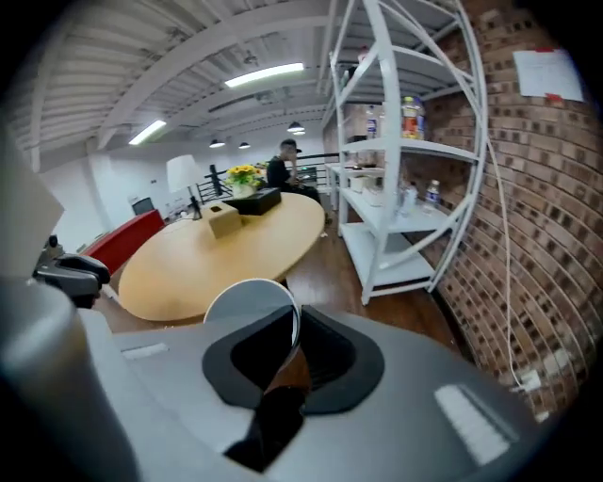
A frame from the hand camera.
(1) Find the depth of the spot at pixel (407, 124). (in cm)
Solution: 40.9 cm
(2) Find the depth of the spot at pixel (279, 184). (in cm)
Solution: 162.5 cm
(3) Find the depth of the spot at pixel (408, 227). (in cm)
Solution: 61.5 cm
